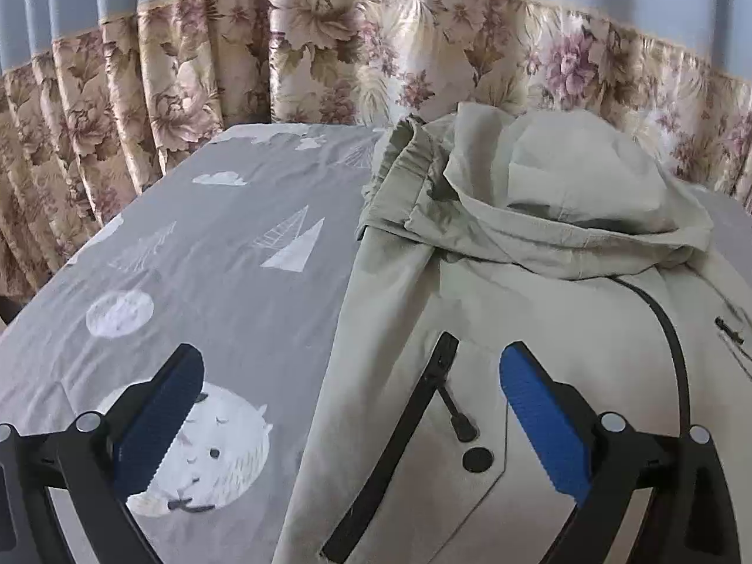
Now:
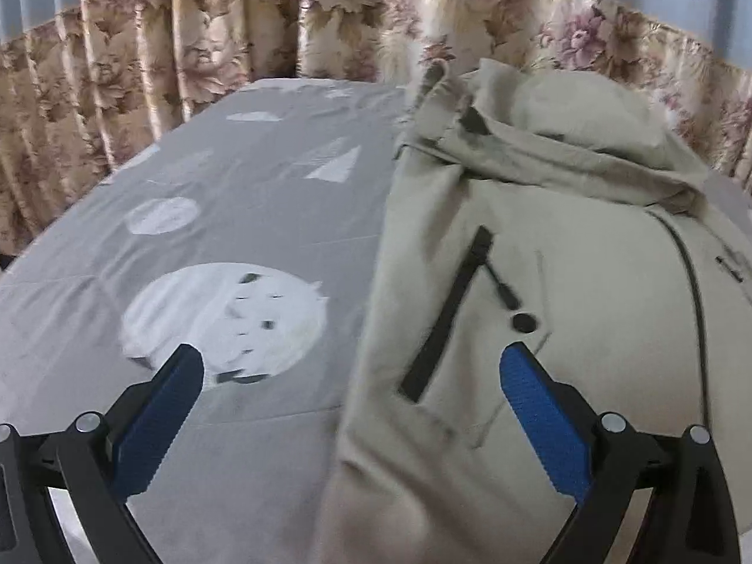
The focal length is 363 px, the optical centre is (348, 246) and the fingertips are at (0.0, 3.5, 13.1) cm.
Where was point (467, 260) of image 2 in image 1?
[420, 385]
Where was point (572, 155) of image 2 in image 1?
[557, 233]
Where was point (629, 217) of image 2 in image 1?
[618, 300]
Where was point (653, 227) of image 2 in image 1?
[644, 310]
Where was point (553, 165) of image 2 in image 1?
[535, 244]
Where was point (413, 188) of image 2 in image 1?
[371, 288]
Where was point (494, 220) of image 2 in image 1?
[461, 321]
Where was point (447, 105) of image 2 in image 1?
[416, 173]
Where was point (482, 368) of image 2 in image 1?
[423, 518]
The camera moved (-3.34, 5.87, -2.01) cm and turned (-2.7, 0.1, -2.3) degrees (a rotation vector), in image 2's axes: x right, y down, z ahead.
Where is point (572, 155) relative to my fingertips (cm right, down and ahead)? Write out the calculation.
Match in image 1: (557, 233)
Lens distortion: too large to triangulate
Depth: about 24.6 cm
Right of the camera: about 18.0 cm
Down from the camera: about -7.4 cm
From the fingertips = (right, down, depth) - fingertips = (18.0, -7.4, 24.6) - (0.0, 3.5, 13.1) = (18.0, -10.9, 11.5) cm
Would closing now pinch that exact spot? no
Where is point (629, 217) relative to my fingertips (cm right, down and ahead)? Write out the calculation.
Match in image 1: (618, 300)
Lens distortion: too large to triangulate
Depth: about 20.5 cm
Right of the camera: about 20.5 cm
Down from the camera: about -2.1 cm
From the fingertips = (right, down, depth) - fingertips = (20.5, -2.1, 20.5) - (0.0, 3.5, 13.1) = (20.5, -5.6, 7.4) cm
Would closing now pinch that exact spot? no
